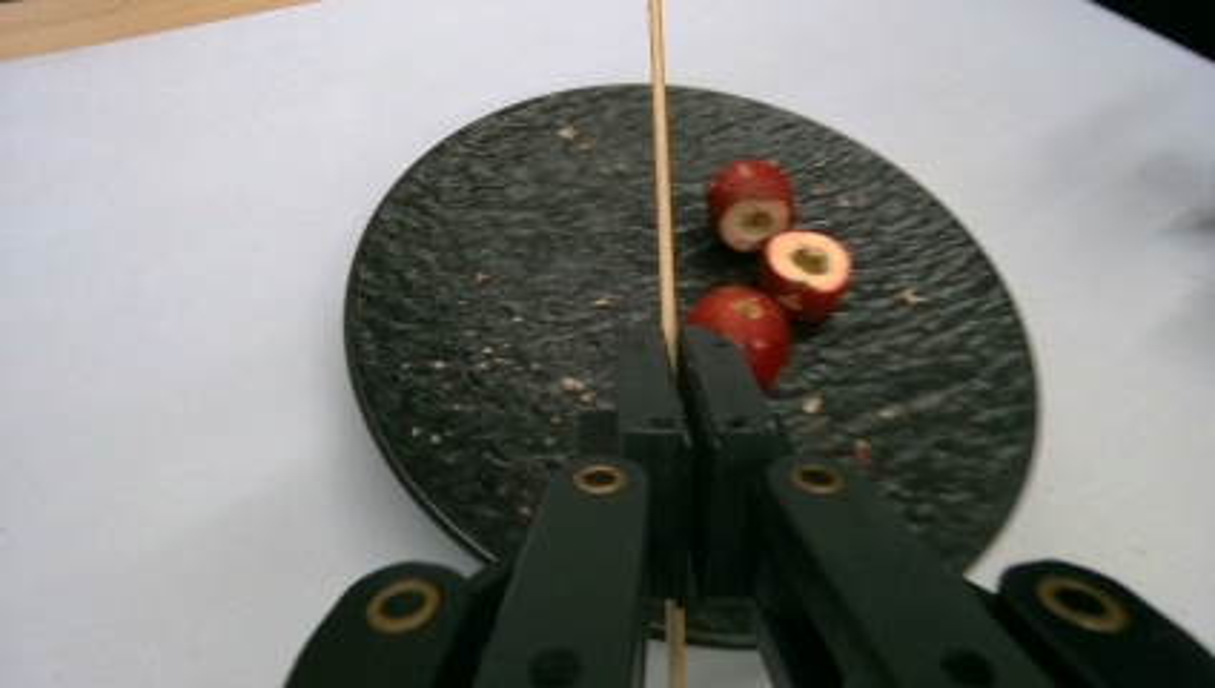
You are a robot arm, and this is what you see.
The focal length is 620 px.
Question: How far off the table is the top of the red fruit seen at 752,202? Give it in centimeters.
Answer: 3.8 cm.

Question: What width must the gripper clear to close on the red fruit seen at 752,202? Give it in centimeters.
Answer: 2.6 cm.

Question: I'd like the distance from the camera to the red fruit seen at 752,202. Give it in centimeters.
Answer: 20.1 cm.

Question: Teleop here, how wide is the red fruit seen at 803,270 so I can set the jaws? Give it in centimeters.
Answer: 2.8 cm.

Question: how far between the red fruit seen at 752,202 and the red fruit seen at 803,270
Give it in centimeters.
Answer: 2.8 cm.

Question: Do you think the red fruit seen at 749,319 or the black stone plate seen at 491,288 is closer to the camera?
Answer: The red fruit.

